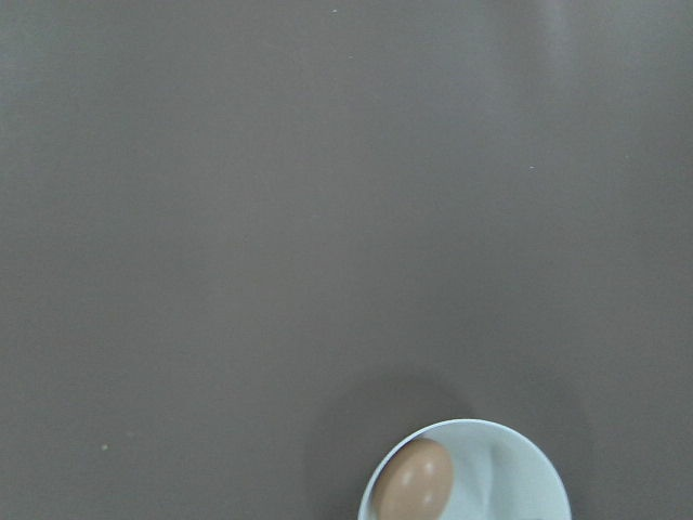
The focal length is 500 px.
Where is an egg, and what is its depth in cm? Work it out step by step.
Pixel: (413, 488)
Edges: (378, 478), (453, 478)
Apparent size = 453 - 378 = 75 px
Actual size ~ 4.4 cm
Distance = focal length * actual size / apparent size = 500 * 4.4 / 75 = 29.3 cm
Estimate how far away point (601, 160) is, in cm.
35.8
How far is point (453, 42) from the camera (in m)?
0.362
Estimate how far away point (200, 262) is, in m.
0.332
